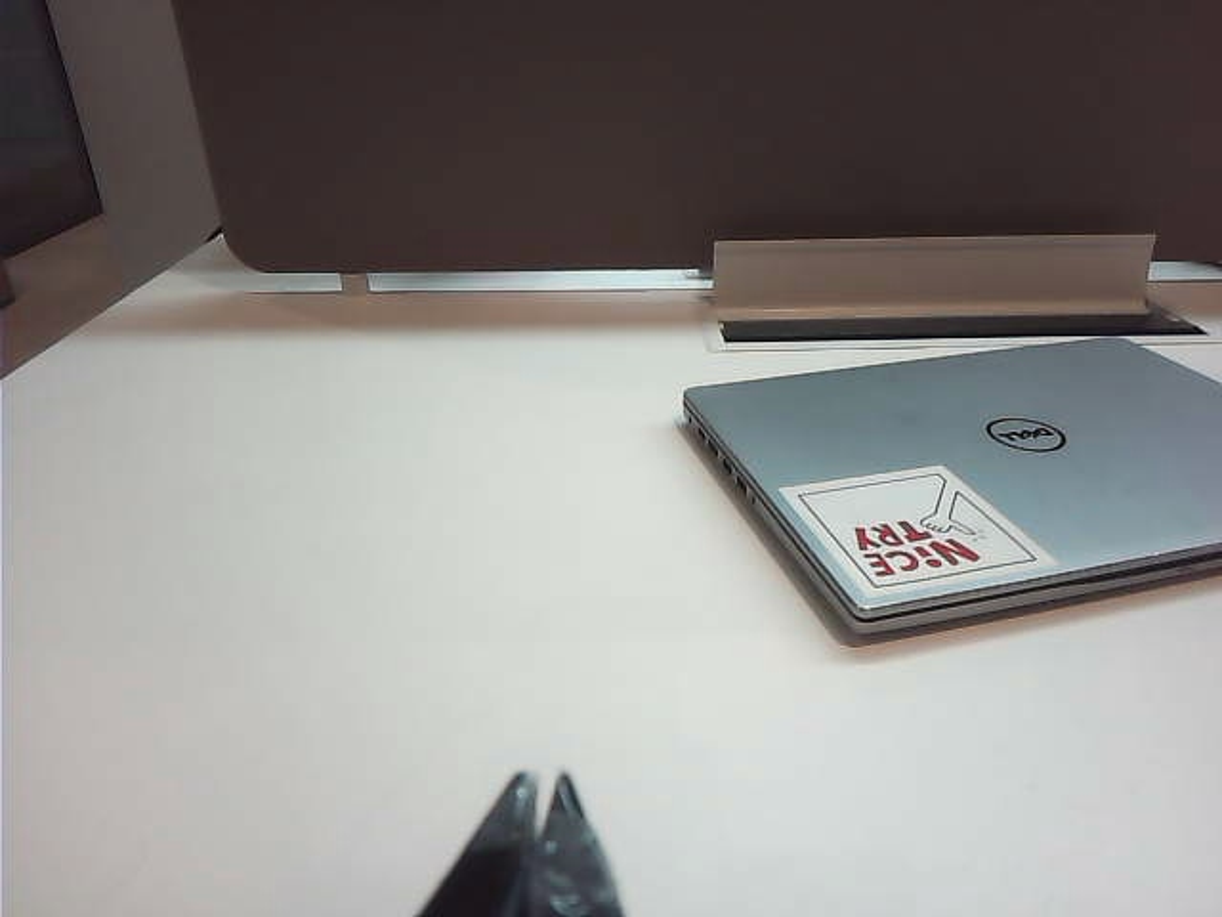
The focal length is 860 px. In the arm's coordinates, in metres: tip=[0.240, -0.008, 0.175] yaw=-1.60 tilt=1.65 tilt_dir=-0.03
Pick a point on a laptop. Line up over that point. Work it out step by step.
Laptop: at (1032, 478)
Where the gripper would land: below the picture
Error right in the picture: about 0.210 m
Error up in the picture: about 0.337 m
Picture right, in the arm's axes = (cos(yaw), sin(yaw)) = (cos(-1.60), sin(-1.60)) = (-0.029, -1.000)
Picture up, in the arm's axes = (-sin(yaw), cos(yaw)) = (1.000, -0.029)
Move = error right * picture right + error up * picture up = 0.210 * (-0.029, -1.000) + 0.337 * (1.000, -0.029) = (0.331, -0.220) m
Goal = tip + move = (0.240, -0.008) + (0.331, -0.220) = (0.571, -0.228) m
Length of the move = sqrt(0.331^2 + (-0.220)^2) = 0.397 m
Lined up already (within 0.02 m)? 0.397 >= 0.02, so no
